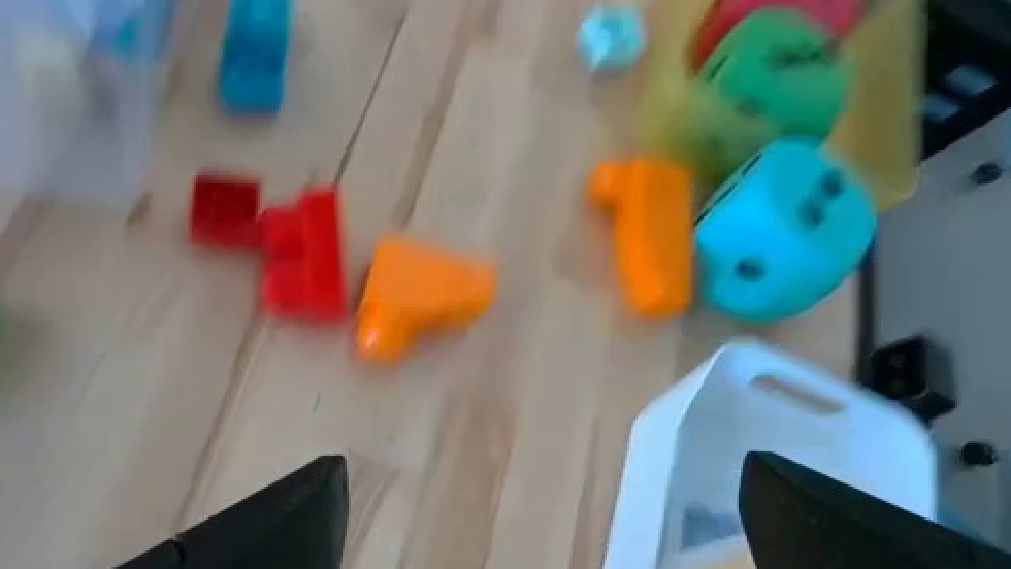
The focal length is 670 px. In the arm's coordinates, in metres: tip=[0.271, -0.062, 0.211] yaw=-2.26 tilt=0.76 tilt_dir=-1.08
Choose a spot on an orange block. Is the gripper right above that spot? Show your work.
Orange block: at (640, 188)
Spot straight below the gripper: (349, 558)
Offset right in the picture ~ 0.156 m
Offset up in the picture ~ 0.215 m
Picture right, in the arm's axes = (cos(yaw), sin(yaw)) = (cos(-2.26), sin(-2.26)) = (-0.636, -0.772)
Picture up, in the arm's axes = (-sin(yaw), cos(yaw)) = (0.772, -0.636)
Move = offset right * picture right + offset up * picture up = 0.156 * (-0.636, -0.772) + 0.215 * (0.772, -0.636) = (0.067, -0.257) m
New position = tip + move = (0.271, -0.062) + (0.067, -0.257) = (0.338, -0.319) m
Length of the move = sqrt(0.067**2 + (-0.257)**2) = 0.266 m
Lined up (within 0.02 m)? 0.266 >= 0.02, so no
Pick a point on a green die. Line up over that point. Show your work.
Green die: at (774, 69)
Spot straight below the gripper: (349, 558)
Offset right in the picture ~ 0.225 m
Offset up in the picture ~ 0.284 m
Picture right, in the arm's axes = (cos(yaw), sin(yaw)) = (cos(-2.26), sin(-2.26)) = (-0.636, -0.772)
Picture up, in the arm's axes = (-sin(yaw), cos(yaw)) = (0.772, -0.636)
Move = offset right * picture right + offset up * picture up = 0.225 * (-0.636, -0.772) + 0.284 * (0.772, -0.636) = (0.076, -0.354) m
New position = tip + move = (0.271, -0.062) + (0.076, -0.354) = (0.347, -0.416) m
Length of the move = sqrt(0.076**2 + (-0.354)**2) = 0.362 m
Already lined up (within 0.02 m)? 0.362 >= 0.02, so no
